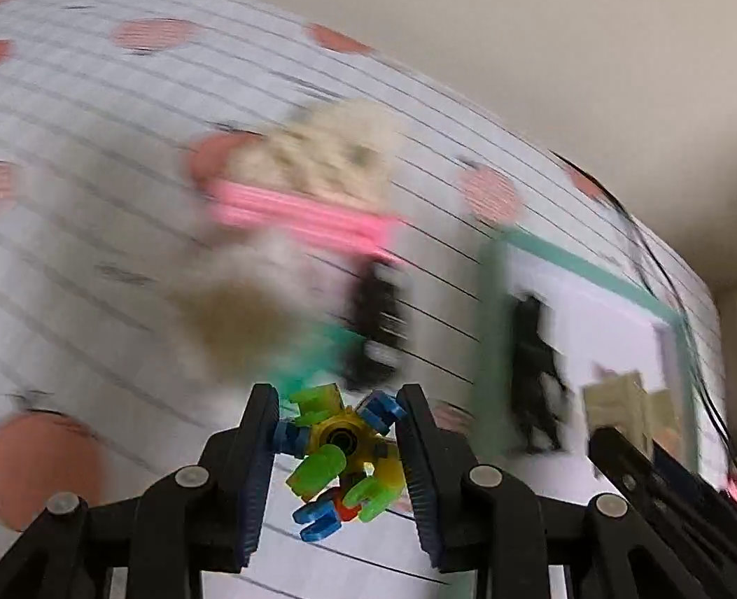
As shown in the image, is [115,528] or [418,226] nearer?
[115,528]

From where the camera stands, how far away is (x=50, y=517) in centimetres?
5.6

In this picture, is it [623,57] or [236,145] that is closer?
[236,145]

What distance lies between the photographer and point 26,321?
169 millimetres

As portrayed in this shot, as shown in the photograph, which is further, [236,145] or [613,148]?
[613,148]

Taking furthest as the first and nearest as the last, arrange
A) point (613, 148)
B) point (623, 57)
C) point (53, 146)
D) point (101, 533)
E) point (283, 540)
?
1. point (613, 148)
2. point (623, 57)
3. point (53, 146)
4. point (283, 540)
5. point (101, 533)

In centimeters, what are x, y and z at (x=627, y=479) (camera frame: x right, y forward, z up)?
(11.2, 14.8, -7.7)

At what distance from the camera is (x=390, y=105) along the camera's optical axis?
0.341 meters

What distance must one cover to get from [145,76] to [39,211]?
141 millimetres

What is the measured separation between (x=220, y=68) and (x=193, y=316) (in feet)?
0.753

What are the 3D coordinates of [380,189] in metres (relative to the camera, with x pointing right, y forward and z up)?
(0.008, 0.259, 0.067)

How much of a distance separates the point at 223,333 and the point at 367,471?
0.302ft

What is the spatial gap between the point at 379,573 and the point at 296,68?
36.6 centimetres

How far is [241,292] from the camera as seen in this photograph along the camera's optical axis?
177 mm

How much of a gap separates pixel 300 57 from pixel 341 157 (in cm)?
17.2

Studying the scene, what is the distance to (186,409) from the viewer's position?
0.614 feet

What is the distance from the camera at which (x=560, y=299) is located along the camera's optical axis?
30.6 cm

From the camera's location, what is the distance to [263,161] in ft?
0.762

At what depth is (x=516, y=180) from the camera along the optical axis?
1.169 ft

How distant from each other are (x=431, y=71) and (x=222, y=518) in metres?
0.469

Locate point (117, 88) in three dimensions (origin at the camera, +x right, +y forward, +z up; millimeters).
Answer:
(-183, 251, 157)

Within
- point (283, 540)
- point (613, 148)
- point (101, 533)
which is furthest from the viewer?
point (613, 148)

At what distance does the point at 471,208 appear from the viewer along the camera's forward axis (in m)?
0.317
